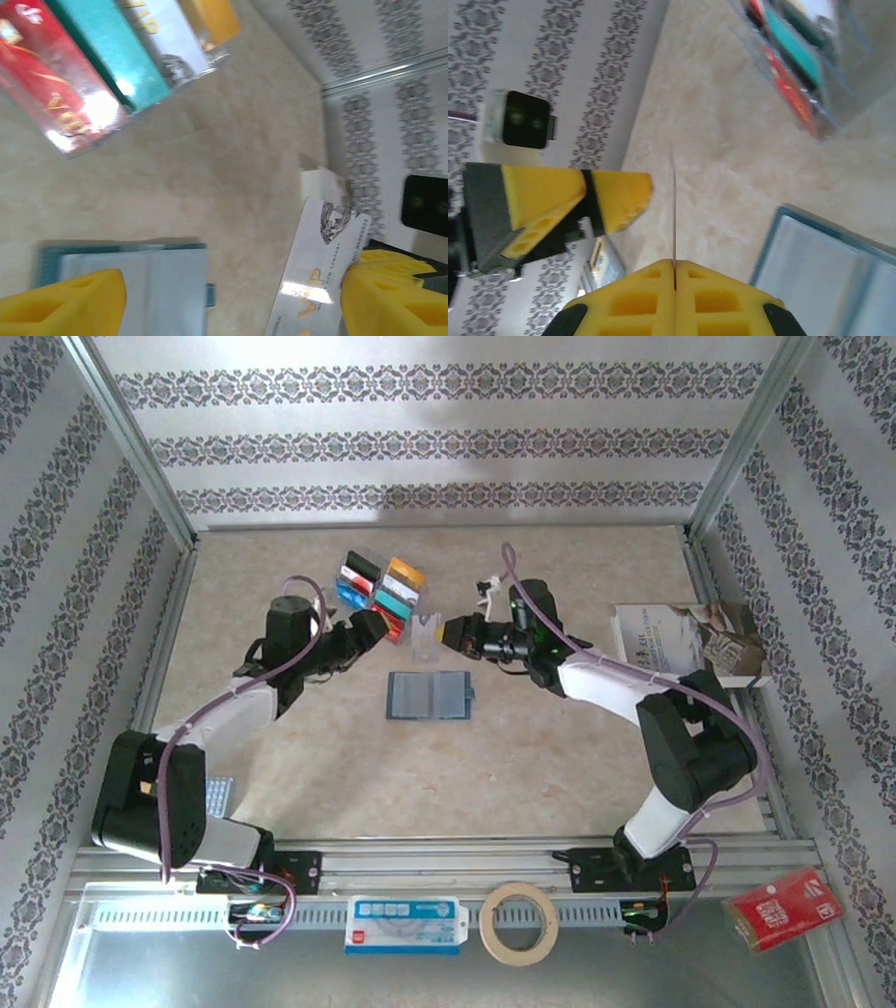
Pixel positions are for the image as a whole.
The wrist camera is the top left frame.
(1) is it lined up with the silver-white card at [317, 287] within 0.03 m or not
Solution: no
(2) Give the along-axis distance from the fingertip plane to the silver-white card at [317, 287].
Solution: 0.044 m
